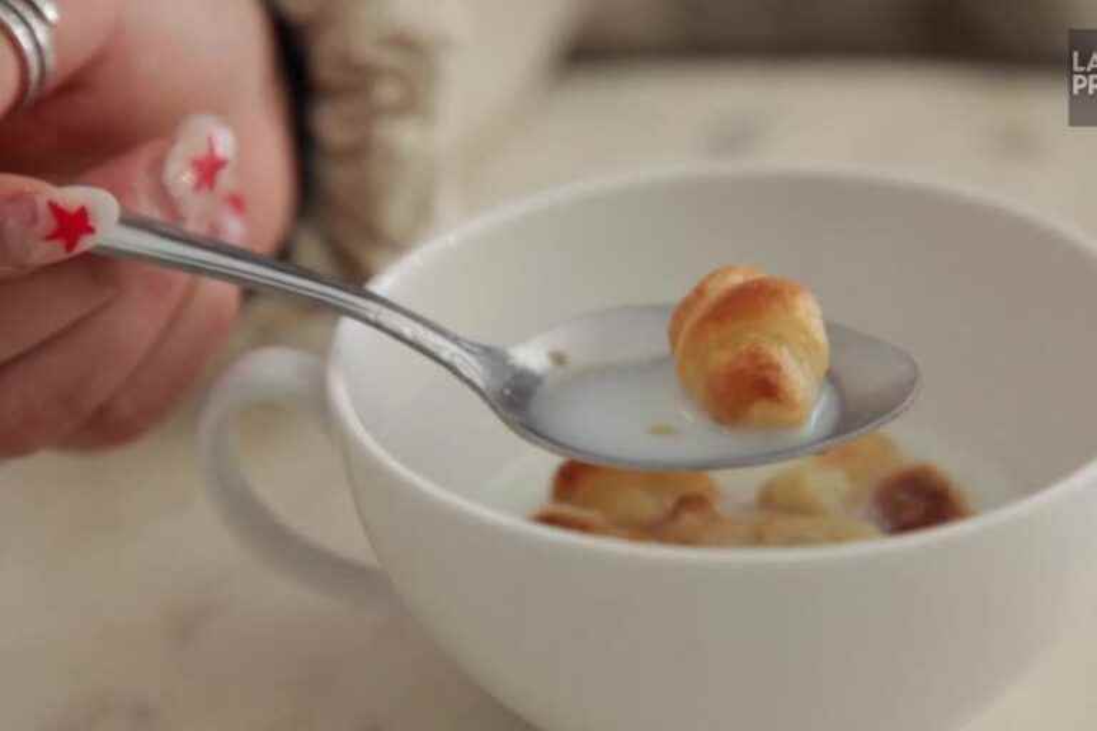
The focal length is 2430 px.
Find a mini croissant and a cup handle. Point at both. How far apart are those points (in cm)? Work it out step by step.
Mini croissant: pixel (750, 347), depth ~ 36.5 cm
Cup handle: pixel (242, 494), depth ~ 37.7 cm
Difference across the image ~ 8.1 cm
Depth difference = 37.7 - 36.5 = 1.2 cm
Distance = sqrt(difference across the image**2 + depth difference**2) = sqrt(8.1**2 + 1.2**2) = 8.2 cm
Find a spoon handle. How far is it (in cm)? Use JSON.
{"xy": [296, 284], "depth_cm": 36.5}
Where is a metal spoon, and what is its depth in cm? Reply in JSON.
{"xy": [547, 353], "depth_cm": 40.4}
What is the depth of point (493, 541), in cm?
32.3
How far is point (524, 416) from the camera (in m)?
0.383
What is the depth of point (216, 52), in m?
0.434
